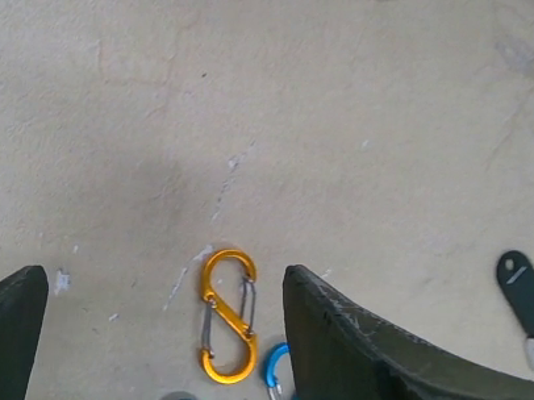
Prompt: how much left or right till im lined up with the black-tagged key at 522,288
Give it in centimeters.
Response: Right 17.1 cm.

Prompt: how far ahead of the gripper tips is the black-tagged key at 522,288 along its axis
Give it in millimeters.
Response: About 49 mm.

